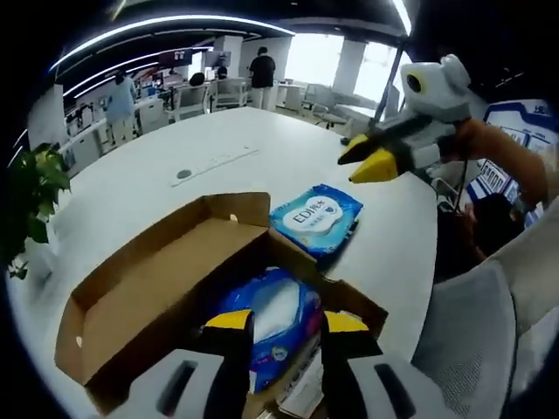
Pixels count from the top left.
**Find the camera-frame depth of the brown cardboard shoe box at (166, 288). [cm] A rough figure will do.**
14 centimetres

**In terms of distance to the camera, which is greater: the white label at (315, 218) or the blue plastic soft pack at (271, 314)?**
the white label

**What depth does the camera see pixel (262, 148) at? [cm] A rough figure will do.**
53 centimetres

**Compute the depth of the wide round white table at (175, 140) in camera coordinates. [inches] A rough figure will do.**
21 inches

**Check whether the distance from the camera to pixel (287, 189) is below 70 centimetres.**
yep

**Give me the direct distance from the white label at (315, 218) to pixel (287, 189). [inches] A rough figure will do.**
5 inches

